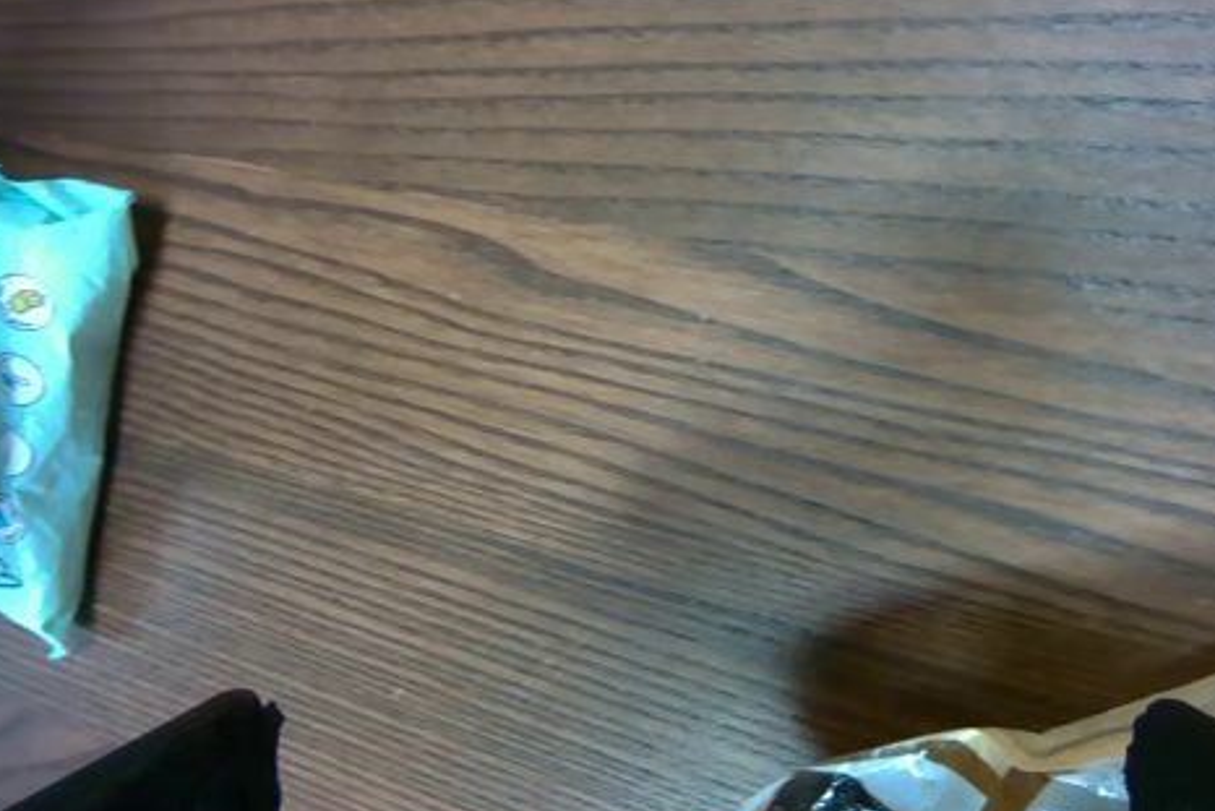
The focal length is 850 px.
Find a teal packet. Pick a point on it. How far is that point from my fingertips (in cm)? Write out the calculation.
Where the fingertips would meet: at (723, 739), depth ≈ 9.5 cm
Teal packet: at (16, 249), depth ≈ 18.6 cm
Ahead = object depth − fingertip depth = 18.6 − 9.5 = 9.1 cm
Right of the fingertips ≈ -15.7 cm
Down from the fingertips ≈ -7.5 cm
Straight-line distance = √(ahead² + right² + down²) = √(9.1² + (-15.7)² + (-7.5)²) = 19.6 cm
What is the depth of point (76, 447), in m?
0.209
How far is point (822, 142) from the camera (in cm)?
16.2
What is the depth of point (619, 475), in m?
0.183
